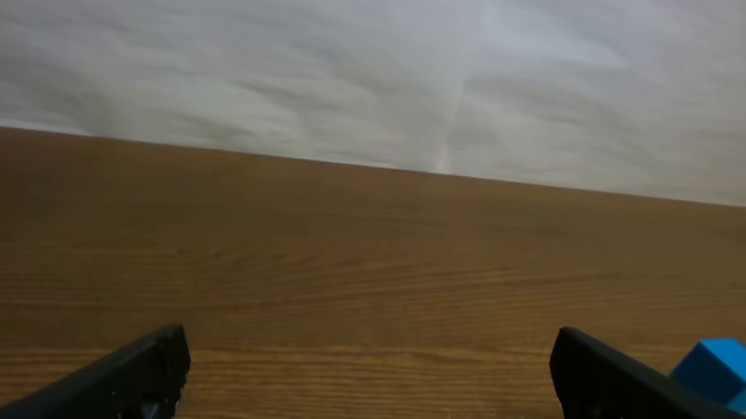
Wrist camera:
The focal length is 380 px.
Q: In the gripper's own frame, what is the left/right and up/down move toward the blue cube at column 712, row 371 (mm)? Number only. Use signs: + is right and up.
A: 193, -100
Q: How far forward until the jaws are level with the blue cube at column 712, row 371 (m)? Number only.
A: 0.083
